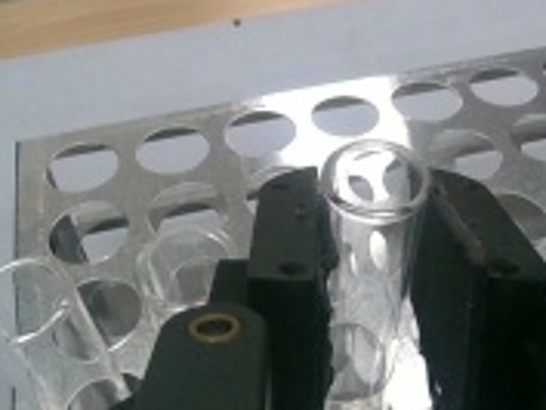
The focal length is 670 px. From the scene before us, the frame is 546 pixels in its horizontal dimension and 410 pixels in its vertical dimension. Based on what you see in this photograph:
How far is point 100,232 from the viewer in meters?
0.162

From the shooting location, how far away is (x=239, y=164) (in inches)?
6.68

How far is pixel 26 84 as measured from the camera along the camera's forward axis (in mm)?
329

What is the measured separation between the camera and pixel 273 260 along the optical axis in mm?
83

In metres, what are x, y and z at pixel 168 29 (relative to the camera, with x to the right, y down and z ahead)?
(-0.060, -0.101, 0.389)

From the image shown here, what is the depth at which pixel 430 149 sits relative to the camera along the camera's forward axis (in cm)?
17.0

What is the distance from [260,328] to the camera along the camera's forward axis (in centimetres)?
7.3

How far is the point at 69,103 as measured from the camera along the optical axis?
316mm

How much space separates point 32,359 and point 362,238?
0.067 metres

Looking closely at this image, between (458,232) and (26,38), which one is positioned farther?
(26,38)

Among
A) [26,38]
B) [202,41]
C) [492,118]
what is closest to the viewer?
[492,118]

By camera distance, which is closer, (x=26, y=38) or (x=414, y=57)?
(x=414, y=57)

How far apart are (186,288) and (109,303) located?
0.054 feet

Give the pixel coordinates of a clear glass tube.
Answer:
(374, 248)

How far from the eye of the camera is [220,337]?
0.071 meters

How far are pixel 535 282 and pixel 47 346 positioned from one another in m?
0.087

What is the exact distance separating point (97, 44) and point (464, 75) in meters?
0.219

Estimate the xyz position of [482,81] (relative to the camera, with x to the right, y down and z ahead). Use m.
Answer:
(0.060, -0.035, 0.189)
